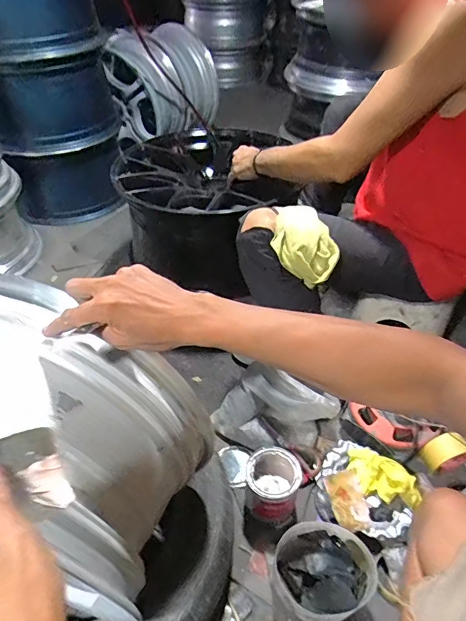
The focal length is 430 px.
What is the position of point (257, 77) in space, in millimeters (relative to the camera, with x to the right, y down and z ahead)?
(120, -1152, 2266)

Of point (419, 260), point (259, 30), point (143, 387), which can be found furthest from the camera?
point (259, 30)

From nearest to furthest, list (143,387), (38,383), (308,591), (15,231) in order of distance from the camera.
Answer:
1. (38,383)
2. (143,387)
3. (308,591)
4. (15,231)

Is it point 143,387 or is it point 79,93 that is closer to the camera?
point 143,387

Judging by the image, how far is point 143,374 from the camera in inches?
19.69

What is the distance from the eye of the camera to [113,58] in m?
1.573

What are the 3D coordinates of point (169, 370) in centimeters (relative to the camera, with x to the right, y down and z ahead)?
(-7.8, 7.5, 51.5)

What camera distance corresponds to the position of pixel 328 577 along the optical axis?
2.270 feet

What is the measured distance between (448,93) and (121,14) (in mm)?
1159

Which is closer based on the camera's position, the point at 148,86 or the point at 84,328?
the point at 84,328

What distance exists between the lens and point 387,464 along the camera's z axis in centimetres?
83.0

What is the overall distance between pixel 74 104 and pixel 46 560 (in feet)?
4.873

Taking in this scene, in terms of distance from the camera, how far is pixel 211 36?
2238mm

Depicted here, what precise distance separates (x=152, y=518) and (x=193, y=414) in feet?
0.451

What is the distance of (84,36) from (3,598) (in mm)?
1520

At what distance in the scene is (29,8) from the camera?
49.56 inches

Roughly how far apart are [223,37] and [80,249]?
4.600ft

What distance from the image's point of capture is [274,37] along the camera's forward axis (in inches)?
90.18

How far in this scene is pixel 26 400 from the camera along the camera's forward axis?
43.1 centimetres

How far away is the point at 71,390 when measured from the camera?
0.454 meters

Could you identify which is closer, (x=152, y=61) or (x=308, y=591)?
(x=308, y=591)

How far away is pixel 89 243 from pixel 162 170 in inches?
19.16

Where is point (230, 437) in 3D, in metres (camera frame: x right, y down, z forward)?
(-0.007, 0.293, 0.944)
